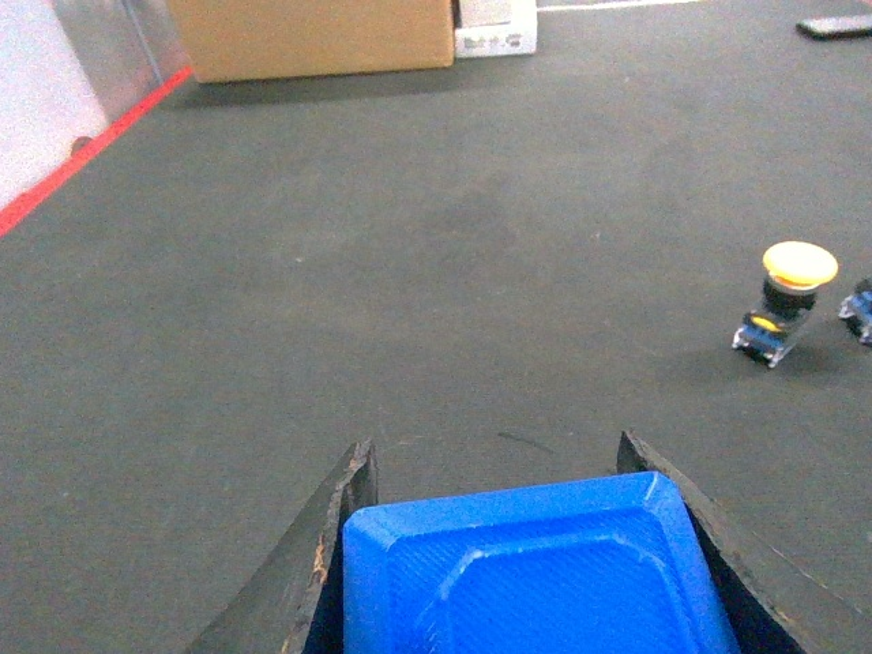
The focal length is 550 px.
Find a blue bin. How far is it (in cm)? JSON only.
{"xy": [579, 566], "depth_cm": 6.4}
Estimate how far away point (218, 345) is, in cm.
44.8
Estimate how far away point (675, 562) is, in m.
0.071
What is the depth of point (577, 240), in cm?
51.5
